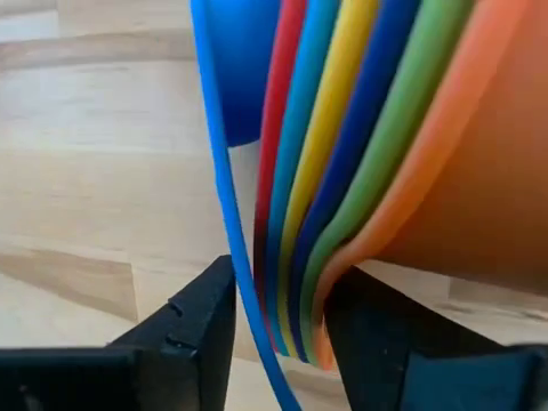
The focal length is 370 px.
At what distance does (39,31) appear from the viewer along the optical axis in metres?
0.138

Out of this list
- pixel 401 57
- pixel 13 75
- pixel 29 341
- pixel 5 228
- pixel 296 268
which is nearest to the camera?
pixel 401 57

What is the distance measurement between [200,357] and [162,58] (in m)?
0.107

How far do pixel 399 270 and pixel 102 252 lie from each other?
126mm

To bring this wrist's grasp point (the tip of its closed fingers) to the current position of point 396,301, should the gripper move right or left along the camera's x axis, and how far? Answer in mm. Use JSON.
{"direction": "right", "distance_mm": 22}

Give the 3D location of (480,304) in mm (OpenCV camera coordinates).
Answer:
(67, 33, 126)

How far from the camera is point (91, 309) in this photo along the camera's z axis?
177 mm

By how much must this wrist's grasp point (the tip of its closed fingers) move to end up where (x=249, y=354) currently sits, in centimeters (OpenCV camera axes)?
(-1.3, 4.6, 4.9)

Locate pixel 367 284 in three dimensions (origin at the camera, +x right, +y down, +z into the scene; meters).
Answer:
(0.021, 0.018, 0.085)

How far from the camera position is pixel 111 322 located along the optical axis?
0.176 meters

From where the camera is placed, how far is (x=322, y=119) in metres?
0.068

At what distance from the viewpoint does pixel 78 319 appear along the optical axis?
182 mm

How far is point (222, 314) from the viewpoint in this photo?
7.5 cm

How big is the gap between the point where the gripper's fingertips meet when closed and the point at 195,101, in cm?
6.7

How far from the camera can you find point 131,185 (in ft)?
0.486

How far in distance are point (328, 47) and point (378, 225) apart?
34mm

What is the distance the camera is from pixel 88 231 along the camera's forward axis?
0.531 ft

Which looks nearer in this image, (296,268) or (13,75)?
(296,268)

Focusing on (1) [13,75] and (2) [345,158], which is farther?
(1) [13,75]

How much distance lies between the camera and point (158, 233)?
0.498 ft

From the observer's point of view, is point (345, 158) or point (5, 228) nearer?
point (345, 158)

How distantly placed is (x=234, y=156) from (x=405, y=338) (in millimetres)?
88

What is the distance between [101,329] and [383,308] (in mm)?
158

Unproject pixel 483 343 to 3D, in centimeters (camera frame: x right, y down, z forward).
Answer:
(3.3, 2.2, 6.1)

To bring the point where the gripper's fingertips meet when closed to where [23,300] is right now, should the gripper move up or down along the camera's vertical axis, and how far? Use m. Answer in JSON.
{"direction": "down", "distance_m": 0.033}

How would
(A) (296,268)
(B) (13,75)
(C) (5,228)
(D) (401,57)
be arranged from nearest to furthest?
1. (D) (401,57)
2. (A) (296,268)
3. (B) (13,75)
4. (C) (5,228)

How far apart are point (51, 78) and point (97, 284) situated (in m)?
0.094
